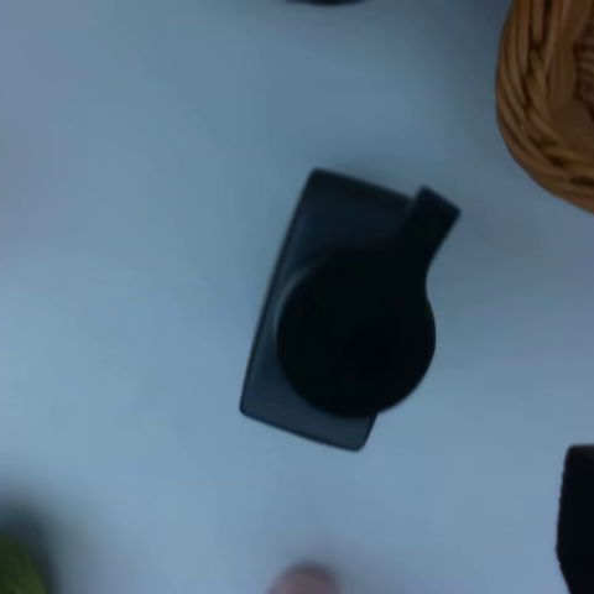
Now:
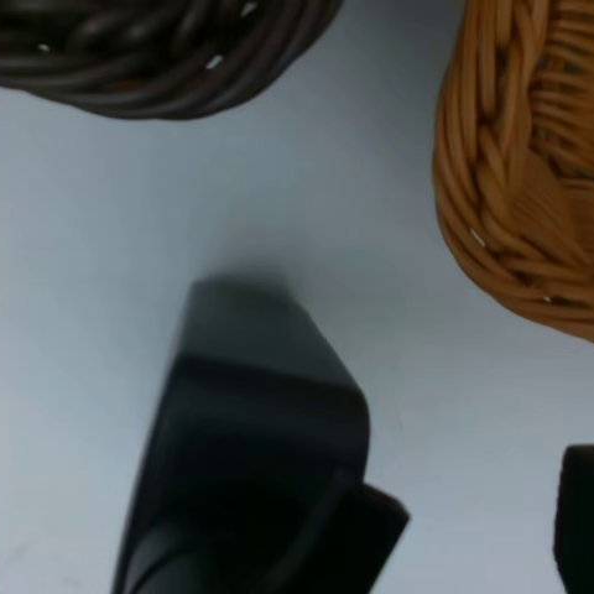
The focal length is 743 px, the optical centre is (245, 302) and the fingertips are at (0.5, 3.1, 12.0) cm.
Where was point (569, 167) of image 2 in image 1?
out of view
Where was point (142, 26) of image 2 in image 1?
out of view
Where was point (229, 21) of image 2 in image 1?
out of view
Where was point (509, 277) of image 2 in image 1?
[544, 161]
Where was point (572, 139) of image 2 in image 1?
out of view
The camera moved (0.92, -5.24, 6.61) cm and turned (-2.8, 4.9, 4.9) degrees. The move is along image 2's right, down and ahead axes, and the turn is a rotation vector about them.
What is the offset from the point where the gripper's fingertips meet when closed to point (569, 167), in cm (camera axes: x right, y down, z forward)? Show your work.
Same point in image 1: out of view, so can't triangulate
Estimated depth ≈ 19.6 cm
Right of the camera ≈ 8.4 cm
Down from the camera ≈ -3.5 cm
Offset = (right, down, depth) - fingertips = (8.4, -3.5, 19.6) - (0.5, 3.1, 12.0) = (7.9, -6.6, 7.6) cm
Would closing now pinch that exact spot? no
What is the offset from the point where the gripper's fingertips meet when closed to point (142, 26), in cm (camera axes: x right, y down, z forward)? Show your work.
Same point in image 1: out of view, so can't triangulate
Estimated depth ≈ 11.8 cm
Right of the camera = (x - centre x) × depth / focal length = (142 - 245) × 11.8 / 743 = -1.6 cm
Down from the camera = (y - centre y) × depth / focal length = (26 - 302) × 11.8 / 743 = -4.4 cm
Offset = (right, down, depth) - fingertips = (-1.6, -4.4, 11.8) - (0.5, 3.1, 12.0) = (-2.1, -7.5, -0.2) cm
Would closing now pinch that exact spot? no
